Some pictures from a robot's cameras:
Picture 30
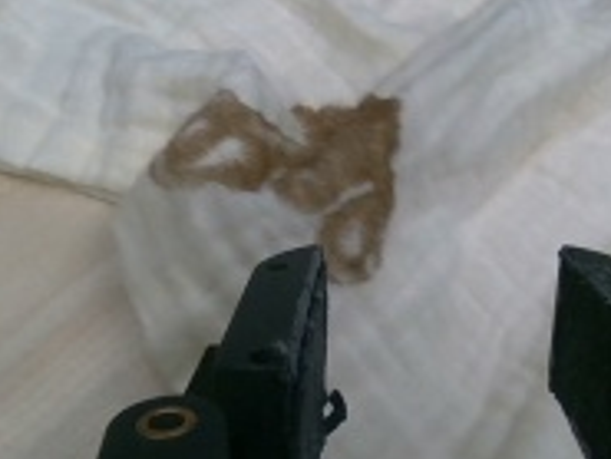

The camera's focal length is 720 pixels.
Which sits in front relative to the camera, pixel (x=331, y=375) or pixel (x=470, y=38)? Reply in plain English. Pixel (x=331, y=375), it seems.
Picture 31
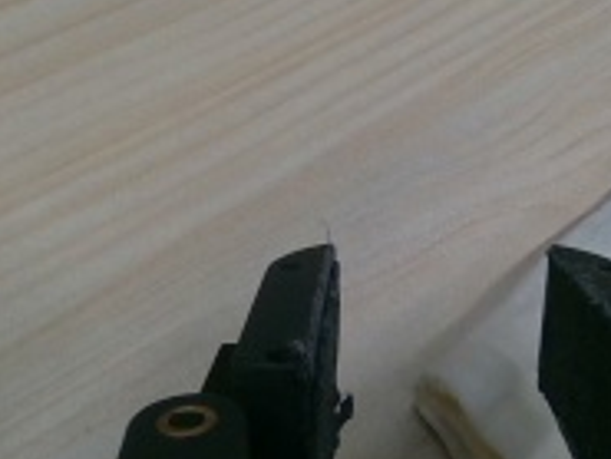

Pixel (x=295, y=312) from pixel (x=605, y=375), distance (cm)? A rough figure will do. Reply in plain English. Roughly 4 centimetres.
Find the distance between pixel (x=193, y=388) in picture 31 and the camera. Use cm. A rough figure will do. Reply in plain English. Pixel (x=193, y=388) in picture 31 sits about 13 centimetres away.
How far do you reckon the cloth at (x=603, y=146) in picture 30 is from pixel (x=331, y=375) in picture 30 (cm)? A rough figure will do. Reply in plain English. Estimated: 10 centimetres.
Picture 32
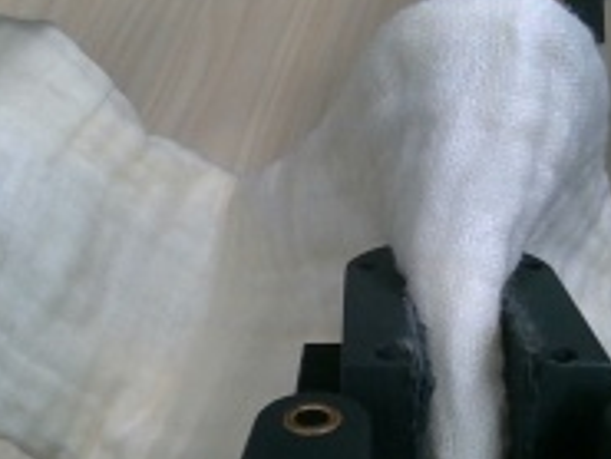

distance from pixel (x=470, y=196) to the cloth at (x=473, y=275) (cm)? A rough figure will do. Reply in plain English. Close to 1 centimetre.
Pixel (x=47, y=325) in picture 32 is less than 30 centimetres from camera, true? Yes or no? yes
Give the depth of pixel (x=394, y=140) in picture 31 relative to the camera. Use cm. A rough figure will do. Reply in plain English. About 15 centimetres from the camera.
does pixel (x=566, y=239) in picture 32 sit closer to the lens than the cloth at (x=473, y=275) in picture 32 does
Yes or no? no
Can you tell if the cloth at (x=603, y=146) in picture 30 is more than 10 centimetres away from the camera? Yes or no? yes
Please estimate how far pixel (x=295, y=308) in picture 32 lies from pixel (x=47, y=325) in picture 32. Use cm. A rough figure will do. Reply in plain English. Around 5 centimetres.
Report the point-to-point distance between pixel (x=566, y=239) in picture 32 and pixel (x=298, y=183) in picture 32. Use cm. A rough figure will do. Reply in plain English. 6 centimetres
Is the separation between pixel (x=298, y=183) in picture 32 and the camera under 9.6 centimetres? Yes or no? no
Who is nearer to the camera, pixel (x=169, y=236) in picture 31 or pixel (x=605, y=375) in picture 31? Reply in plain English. It's pixel (x=605, y=375) in picture 31.
